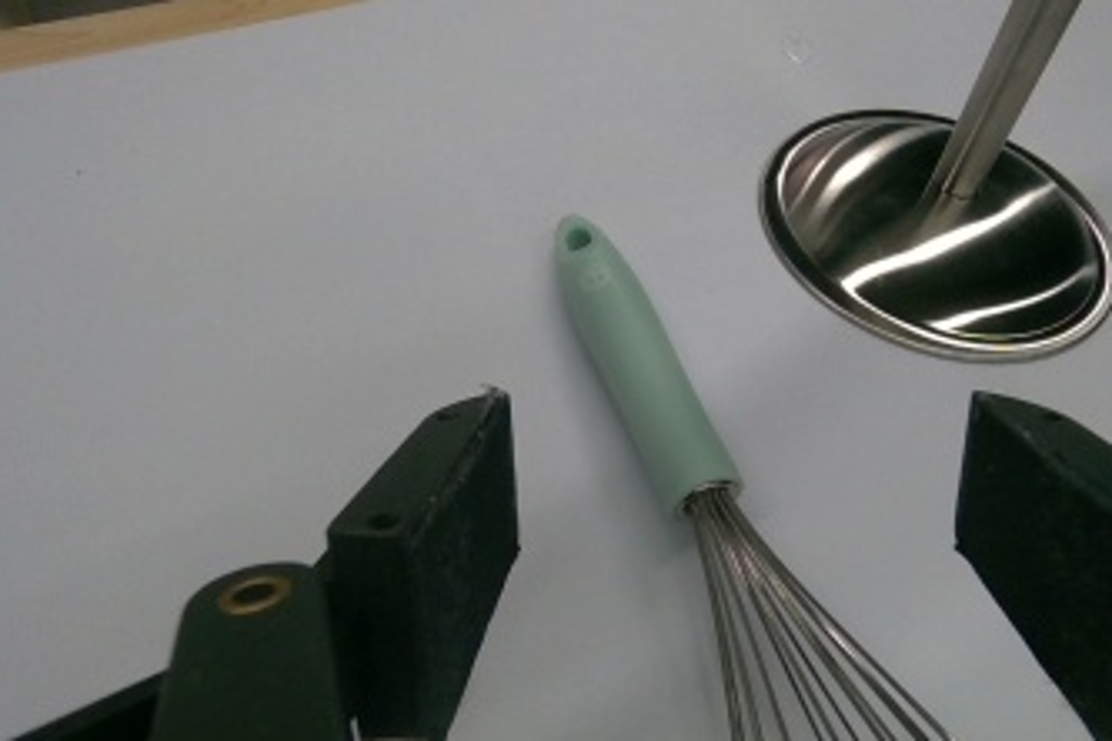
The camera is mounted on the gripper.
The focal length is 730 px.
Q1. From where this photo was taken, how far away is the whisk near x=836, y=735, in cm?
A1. 18 centimeters

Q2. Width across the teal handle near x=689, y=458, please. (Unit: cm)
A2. 2 centimeters

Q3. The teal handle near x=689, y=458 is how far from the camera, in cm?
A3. 19 centimeters

